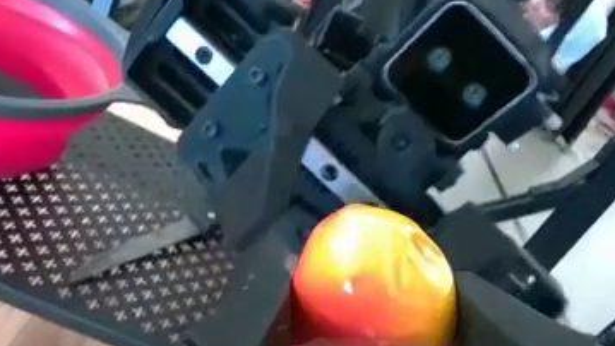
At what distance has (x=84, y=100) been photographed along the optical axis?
1.017 feet

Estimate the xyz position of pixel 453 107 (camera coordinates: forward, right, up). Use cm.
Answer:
(21.0, 5.5, 2.5)

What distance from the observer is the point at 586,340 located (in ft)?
0.240

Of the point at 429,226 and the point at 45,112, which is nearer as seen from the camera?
the point at 429,226

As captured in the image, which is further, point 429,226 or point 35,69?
point 35,69

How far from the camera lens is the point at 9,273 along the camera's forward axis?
0.960 ft

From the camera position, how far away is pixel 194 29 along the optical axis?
198 millimetres

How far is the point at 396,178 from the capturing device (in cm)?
21.1

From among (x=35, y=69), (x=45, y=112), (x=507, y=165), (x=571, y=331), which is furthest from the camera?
(x=507, y=165)

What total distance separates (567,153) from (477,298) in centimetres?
614.9

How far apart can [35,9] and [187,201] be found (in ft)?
0.578

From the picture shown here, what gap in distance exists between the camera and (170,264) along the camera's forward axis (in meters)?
0.353

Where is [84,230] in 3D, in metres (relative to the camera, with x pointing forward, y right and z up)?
(0.341, -0.136, -0.036)

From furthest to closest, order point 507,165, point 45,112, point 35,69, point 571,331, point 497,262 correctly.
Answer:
point 507,165 > point 35,69 > point 45,112 > point 497,262 > point 571,331

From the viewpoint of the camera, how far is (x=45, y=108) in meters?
0.292

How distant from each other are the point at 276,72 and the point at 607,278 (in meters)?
3.798

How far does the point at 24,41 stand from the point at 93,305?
21.9 cm

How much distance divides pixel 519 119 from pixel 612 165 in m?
0.460

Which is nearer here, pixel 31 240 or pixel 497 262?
pixel 497 262

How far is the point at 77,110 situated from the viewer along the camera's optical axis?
306 millimetres

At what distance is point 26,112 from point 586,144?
6.560m

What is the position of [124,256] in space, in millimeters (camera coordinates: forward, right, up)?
(336, -111, -51)

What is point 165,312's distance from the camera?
0.319m
